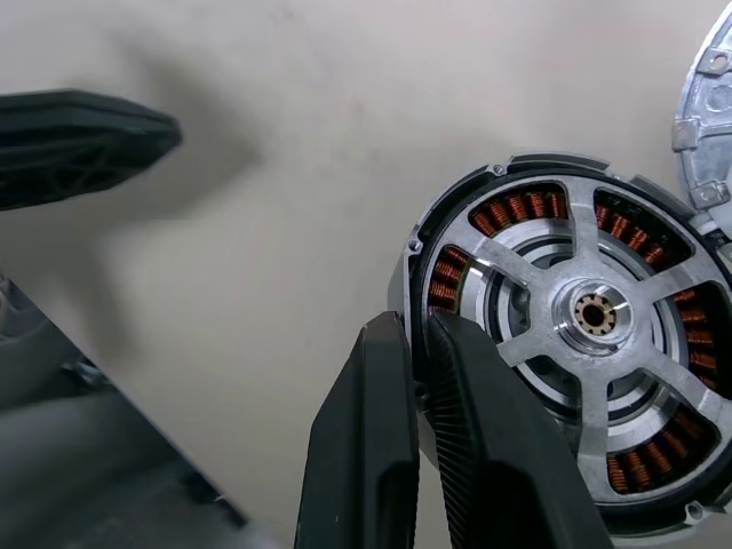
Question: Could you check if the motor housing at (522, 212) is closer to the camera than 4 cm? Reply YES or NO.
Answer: NO

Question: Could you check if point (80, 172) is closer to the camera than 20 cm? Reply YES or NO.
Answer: YES

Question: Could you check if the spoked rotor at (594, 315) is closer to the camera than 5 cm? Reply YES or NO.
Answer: NO

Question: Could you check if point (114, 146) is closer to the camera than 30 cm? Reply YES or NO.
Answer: YES

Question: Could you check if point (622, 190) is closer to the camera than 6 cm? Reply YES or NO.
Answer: NO

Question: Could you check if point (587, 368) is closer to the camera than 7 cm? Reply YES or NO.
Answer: NO

